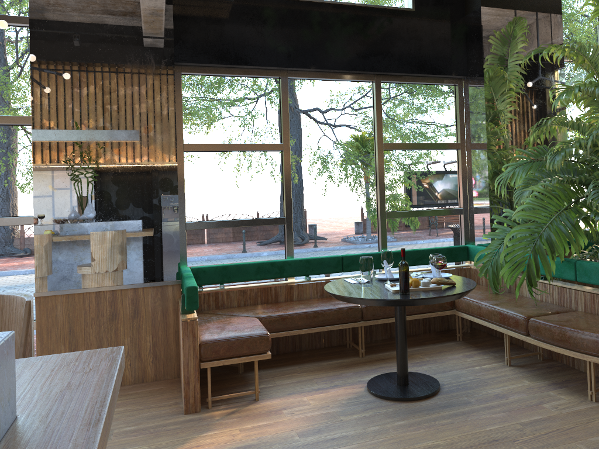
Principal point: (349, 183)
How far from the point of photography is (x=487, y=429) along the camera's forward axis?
10.1ft

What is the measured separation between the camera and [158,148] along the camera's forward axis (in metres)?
4.18

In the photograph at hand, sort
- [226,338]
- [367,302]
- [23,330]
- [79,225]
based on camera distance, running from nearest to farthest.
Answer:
[23,330] → [367,302] → [226,338] → [79,225]

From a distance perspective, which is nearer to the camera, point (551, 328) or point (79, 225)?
point (551, 328)

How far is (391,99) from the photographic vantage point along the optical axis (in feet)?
17.6

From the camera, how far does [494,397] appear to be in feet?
11.6

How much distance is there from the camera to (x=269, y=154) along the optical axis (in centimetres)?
493

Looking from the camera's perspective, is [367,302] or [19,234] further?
[19,234]

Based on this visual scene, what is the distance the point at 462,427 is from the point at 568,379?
1165 mm

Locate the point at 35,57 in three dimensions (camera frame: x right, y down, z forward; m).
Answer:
(-2.36, -0.94, 3.91)

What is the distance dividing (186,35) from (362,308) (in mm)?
2841

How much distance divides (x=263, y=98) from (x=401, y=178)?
1.62 meters

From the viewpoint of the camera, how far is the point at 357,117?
17.2 feet

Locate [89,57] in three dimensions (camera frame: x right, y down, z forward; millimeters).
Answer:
(-2018, -978, 4031)

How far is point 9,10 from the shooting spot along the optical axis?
13.9 ft

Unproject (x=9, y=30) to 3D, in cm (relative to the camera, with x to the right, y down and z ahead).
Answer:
(-278, -124, 424)

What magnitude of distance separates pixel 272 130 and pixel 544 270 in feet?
8.95

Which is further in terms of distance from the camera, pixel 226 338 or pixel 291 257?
pixel 291 257

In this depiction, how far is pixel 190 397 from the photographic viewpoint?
345cm

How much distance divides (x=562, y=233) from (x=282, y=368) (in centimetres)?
253

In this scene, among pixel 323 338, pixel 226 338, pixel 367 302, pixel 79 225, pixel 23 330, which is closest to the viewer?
pixel 23 330

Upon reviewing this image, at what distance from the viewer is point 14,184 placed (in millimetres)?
4213

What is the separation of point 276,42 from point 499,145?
2.43 metres
